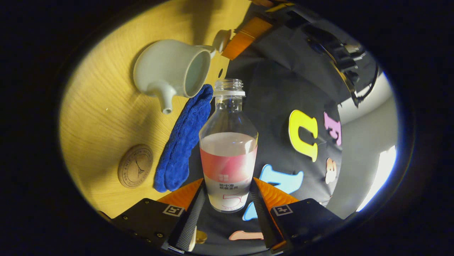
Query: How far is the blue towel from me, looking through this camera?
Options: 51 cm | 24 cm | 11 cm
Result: 24 cm
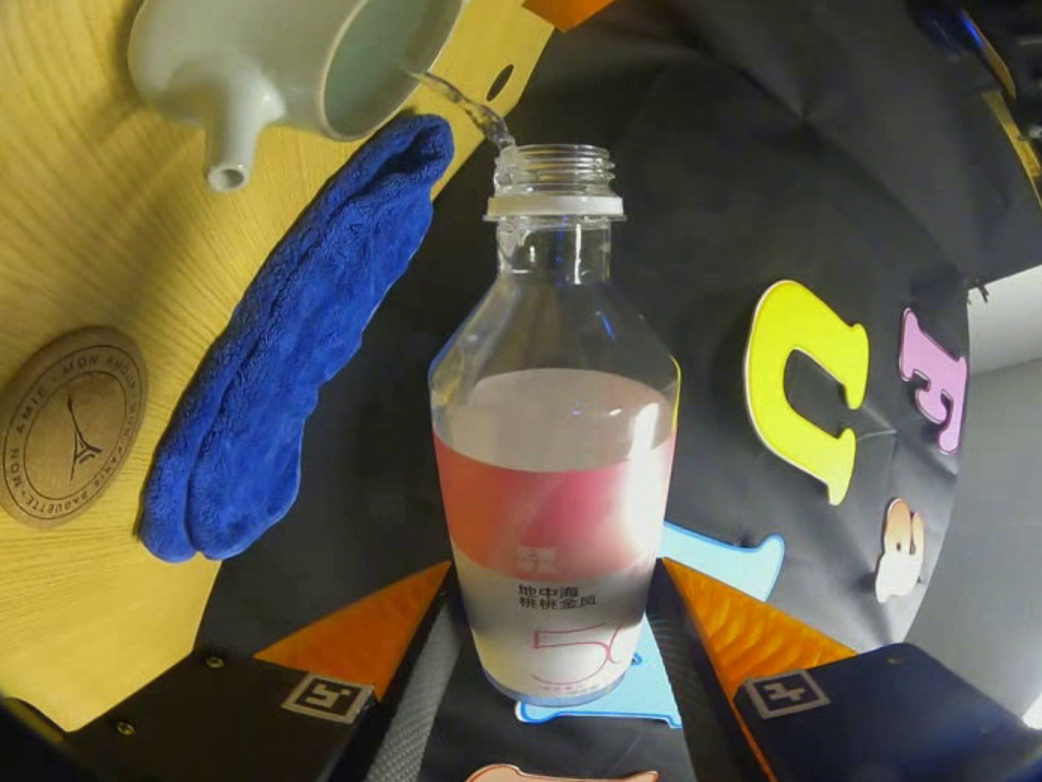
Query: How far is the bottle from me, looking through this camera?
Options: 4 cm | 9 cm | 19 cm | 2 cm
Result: 9 cm
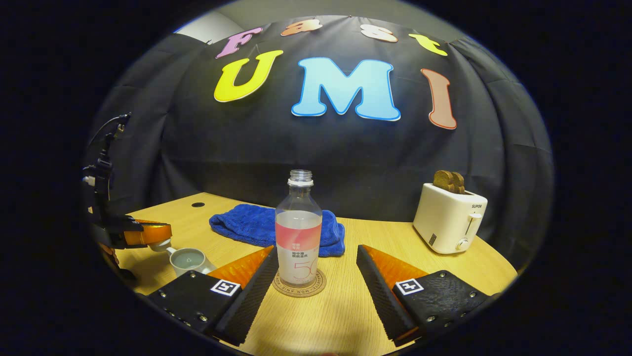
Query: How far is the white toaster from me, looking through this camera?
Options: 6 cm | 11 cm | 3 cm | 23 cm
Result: 23 cm
